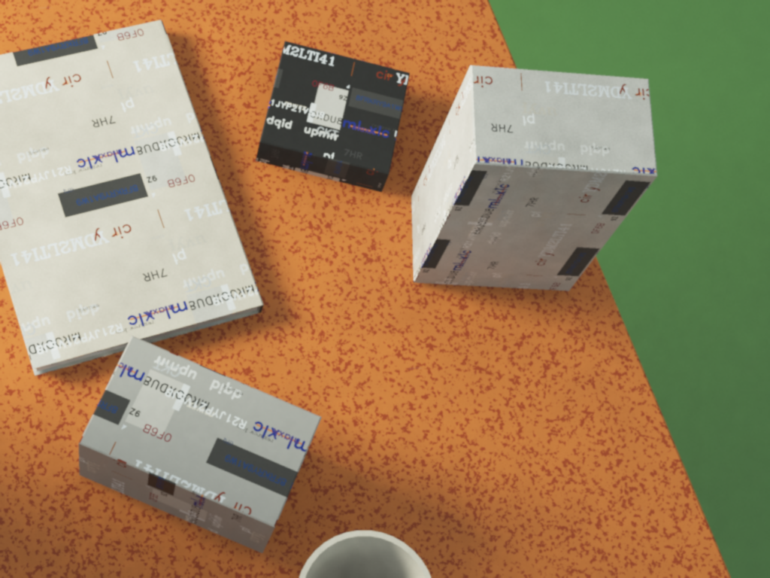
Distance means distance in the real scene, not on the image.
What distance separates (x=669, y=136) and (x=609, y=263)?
209 millimetres

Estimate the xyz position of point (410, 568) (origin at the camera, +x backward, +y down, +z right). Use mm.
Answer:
(-804, 147, 14)

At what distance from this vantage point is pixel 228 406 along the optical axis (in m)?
0.853

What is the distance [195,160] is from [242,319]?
10.7 cm

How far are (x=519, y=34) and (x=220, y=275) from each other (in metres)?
1.161

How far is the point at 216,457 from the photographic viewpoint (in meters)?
0.841

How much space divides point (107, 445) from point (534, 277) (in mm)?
297

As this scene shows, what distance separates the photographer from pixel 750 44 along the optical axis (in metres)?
2.079

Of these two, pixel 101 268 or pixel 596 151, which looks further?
pixel 101 268

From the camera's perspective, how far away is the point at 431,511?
0.922 meters

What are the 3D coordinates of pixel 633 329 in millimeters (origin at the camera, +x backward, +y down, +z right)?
(-1886, 50, 308)

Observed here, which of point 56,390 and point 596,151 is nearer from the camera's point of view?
point 596,151

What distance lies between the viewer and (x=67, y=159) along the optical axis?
951 millimetres

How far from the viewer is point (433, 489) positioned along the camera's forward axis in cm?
92.7

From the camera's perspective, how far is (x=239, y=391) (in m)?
0.858

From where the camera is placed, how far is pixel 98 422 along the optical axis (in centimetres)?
83.7
